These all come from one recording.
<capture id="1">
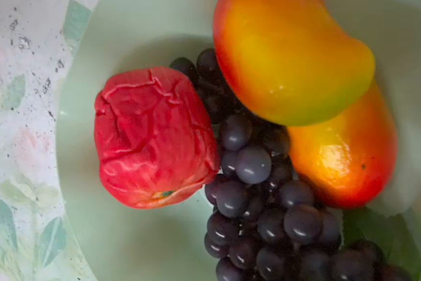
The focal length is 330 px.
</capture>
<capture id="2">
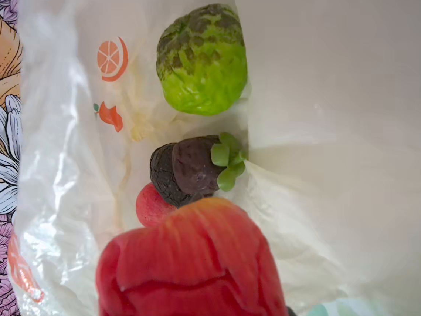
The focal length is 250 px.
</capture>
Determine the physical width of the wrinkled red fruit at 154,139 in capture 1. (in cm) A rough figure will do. 6
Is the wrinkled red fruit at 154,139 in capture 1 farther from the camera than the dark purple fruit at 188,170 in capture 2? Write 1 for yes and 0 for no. 0
